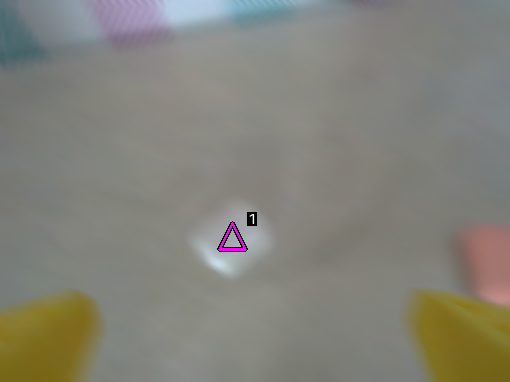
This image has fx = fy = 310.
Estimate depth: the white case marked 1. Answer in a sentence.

It's 25.5 cm away.

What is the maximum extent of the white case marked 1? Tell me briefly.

6.1 cm or so.

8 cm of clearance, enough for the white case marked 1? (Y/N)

Y.

